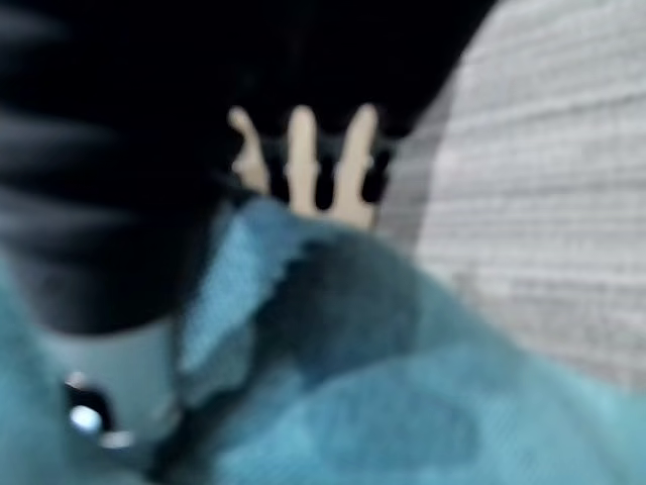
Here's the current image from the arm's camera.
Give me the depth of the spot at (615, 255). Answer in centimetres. Approximately 29.4 cm.
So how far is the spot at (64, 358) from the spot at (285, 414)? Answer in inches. Approximately 2.7 in.
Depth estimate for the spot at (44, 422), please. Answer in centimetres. Approximately 9.6 cm.
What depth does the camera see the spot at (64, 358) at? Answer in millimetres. Approximately 83 mm.
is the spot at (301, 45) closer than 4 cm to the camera No.
